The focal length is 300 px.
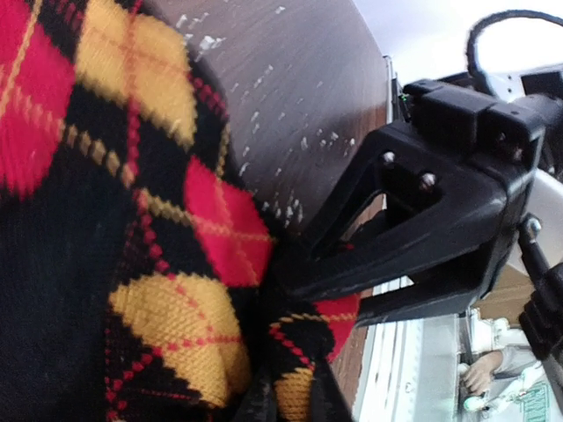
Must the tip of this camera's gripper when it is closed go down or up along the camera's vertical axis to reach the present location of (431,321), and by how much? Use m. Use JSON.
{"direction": "down", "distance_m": 0.081}

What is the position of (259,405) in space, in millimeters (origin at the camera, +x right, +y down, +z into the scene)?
(-8, 47, 65)

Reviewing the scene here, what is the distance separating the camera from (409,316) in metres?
0.109

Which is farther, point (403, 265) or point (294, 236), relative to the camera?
point (294, 236)

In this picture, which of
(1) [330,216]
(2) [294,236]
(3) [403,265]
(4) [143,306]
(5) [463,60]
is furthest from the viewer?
(5) [463,60]

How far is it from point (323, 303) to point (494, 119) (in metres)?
0.087

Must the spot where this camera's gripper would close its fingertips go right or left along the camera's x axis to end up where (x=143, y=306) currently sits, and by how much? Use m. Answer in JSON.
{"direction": "left", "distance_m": 0.034}

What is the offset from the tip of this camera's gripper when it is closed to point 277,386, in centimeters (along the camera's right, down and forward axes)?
(-0.4, -0.6, -2.1)

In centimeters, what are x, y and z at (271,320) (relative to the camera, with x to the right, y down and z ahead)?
(-0.6, 3.1, 8.8)

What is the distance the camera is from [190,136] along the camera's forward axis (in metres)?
0.078

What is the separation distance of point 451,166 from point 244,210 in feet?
0.246

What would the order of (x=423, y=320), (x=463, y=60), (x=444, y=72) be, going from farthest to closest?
1. (x=444, y=72)
2. (x=463, y=60)
3. (x=423, y=320)

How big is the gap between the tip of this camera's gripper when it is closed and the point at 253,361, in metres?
0.016

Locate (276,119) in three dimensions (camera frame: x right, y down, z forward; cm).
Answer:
(-0.6, -5.0, 14.2)

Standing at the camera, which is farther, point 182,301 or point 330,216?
point 330,216

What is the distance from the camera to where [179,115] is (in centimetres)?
7.4

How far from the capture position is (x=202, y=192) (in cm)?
8.3

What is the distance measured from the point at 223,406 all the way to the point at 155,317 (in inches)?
1.26

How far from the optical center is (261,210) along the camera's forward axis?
0.385 ft

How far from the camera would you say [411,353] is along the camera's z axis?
246 millimetres

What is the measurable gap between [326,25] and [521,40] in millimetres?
461

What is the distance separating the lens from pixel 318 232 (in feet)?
0.352

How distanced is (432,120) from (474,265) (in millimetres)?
62

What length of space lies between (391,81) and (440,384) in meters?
0.516

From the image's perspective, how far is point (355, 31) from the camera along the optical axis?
14.07 inches

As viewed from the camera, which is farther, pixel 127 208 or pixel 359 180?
pixel 359 180

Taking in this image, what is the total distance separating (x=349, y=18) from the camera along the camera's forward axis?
351mm
